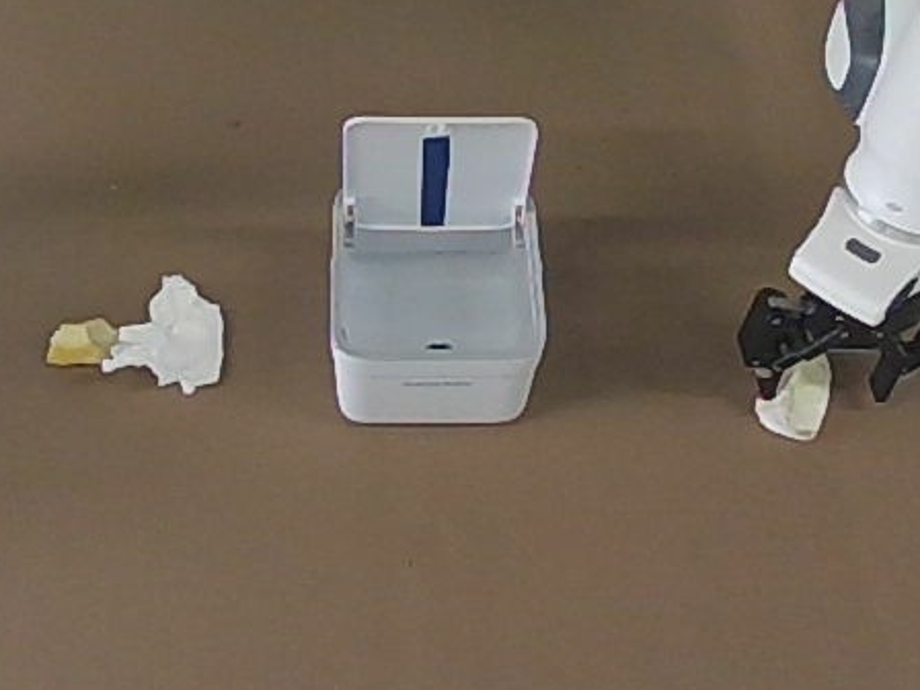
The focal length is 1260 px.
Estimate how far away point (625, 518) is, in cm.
91.5
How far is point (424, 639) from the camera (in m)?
0.863
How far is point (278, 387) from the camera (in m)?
0.970
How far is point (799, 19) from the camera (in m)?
1.204
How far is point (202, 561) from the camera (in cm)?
89.3
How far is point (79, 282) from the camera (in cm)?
102.5
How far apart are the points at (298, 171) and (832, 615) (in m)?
0.546
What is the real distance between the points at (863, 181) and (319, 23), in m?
0.576
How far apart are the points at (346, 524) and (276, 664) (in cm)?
10.8
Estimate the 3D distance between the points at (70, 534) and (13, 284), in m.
0.223
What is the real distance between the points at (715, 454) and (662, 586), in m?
0.113
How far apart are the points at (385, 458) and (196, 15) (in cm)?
49.2
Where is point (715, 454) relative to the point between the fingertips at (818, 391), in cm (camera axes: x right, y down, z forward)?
-8.1, 4.6, -1.1
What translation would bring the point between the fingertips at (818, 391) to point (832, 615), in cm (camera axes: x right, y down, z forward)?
-1.7, 14.4, -8.0
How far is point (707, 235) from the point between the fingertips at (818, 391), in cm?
16.8
